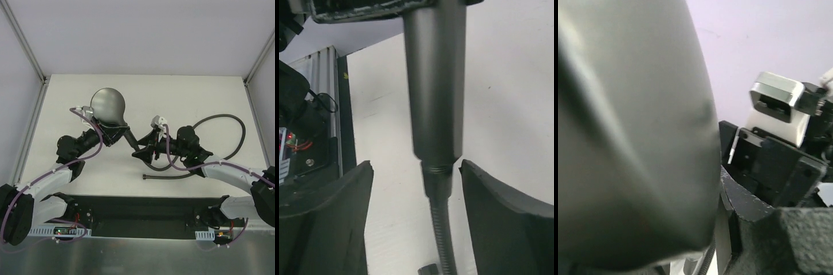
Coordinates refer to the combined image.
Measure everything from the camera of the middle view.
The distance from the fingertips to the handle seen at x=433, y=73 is 65 mm.
